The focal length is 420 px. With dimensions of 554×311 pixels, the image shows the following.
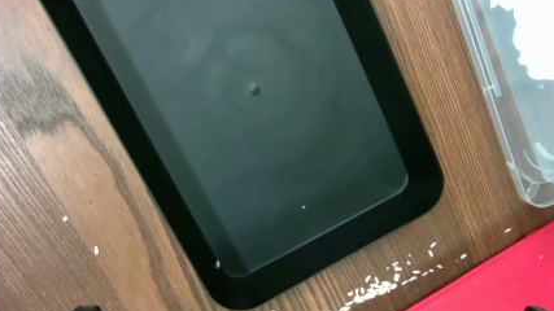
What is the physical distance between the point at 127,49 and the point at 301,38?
0.403ft

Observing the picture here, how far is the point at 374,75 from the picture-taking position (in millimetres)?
325

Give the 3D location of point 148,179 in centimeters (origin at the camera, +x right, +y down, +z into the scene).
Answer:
(-9.1, 1.8, 31.0)

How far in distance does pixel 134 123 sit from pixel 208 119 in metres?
0.051

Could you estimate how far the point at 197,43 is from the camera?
311 millimetres

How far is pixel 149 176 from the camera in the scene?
0.310 metres

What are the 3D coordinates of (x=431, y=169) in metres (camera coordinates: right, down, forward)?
(0.127, 0.011, 0.337)

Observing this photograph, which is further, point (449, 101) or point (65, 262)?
point (449, 101)

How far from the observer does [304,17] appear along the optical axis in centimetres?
31.8

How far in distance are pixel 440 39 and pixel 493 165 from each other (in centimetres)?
11.7

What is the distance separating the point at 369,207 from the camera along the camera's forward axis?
334 mm

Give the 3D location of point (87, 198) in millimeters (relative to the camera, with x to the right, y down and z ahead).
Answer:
(-134, 31, 311)

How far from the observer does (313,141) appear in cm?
32.5

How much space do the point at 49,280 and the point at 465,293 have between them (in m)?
0.332

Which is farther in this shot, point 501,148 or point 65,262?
point 501,148

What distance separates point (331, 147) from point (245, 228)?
0.091m

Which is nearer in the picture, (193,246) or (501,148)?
(193,246)

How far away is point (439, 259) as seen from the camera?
0.347m

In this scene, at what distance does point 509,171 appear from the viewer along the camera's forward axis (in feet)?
1.146

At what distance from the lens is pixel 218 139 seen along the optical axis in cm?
31.7

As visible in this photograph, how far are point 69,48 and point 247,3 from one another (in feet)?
0.408
